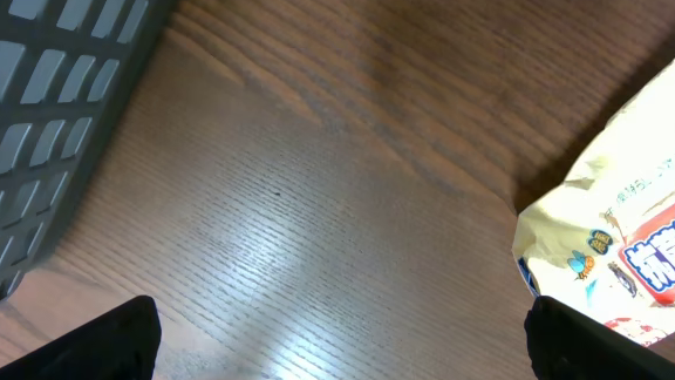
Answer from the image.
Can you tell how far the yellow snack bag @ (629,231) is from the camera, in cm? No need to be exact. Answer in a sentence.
From the lens, the yellow snack bag @ (629,231) is about 22 cm away.
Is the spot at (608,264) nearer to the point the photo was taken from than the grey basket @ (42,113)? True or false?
False.
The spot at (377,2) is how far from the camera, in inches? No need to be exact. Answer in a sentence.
Along the camera's viewing axis, the spot at (377,2) is 9 in out.
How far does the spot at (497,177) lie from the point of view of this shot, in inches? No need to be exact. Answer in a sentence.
The camera sees the spot at (497,177) at a depth of 10 in.
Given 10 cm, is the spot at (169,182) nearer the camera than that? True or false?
False.
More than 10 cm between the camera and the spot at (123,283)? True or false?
True.
